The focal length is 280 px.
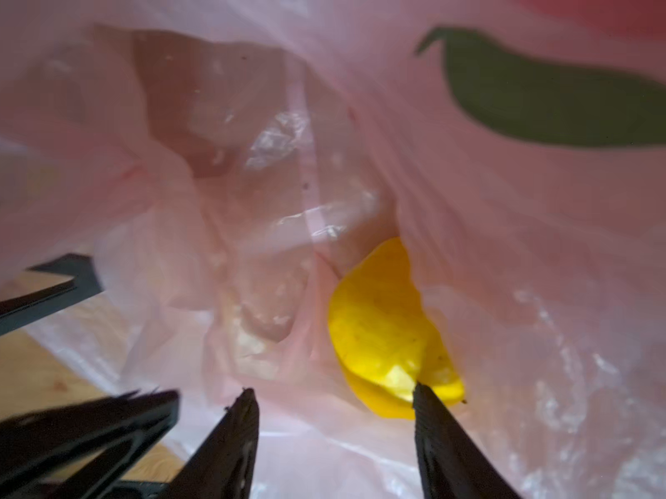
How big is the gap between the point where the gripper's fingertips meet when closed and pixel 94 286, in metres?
0.14

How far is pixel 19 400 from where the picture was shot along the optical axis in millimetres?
291

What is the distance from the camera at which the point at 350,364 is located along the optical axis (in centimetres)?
11.7

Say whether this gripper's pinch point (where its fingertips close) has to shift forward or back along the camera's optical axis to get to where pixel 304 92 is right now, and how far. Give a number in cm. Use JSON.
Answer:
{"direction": "forward", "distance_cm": 4.5}

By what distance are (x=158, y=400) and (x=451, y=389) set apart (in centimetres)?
10.2

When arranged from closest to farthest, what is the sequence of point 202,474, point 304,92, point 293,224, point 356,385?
point 202,474 → point 356,385 → point 304,92 → point 293,224

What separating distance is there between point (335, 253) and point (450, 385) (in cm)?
8.8

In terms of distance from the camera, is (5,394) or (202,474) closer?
(202,474)

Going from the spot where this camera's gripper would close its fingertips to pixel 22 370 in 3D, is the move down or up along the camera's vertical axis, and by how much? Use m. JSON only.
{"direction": "down", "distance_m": 0.061}

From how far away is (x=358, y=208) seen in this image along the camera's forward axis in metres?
0.16

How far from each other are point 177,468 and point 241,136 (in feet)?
0.99

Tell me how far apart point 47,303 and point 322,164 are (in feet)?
0.49

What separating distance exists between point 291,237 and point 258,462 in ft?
0.58

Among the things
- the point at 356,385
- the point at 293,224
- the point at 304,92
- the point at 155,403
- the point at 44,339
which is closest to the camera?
the point at 155,403

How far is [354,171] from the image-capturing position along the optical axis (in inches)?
5.95

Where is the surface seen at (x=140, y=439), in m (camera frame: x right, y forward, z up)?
(-0.061, 0.091, -0.056)

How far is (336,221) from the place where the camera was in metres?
0.16

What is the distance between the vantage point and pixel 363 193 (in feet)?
0.50

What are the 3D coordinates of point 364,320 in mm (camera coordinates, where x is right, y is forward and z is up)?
(13, 116, -27)

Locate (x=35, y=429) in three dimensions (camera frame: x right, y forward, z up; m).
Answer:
(-0.073, 0.070, -0.041)

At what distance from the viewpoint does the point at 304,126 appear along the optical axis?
0.15m

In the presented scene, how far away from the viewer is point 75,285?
0.469 ft

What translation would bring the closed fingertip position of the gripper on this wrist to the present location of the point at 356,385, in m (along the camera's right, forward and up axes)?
(0.009, 0.022, -0.005)

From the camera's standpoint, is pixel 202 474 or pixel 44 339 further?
pixel 44 339

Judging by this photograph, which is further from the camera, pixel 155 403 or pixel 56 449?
pixel 155 403

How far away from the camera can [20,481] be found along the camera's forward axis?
0.212ft

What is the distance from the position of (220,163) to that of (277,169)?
0.04 meters
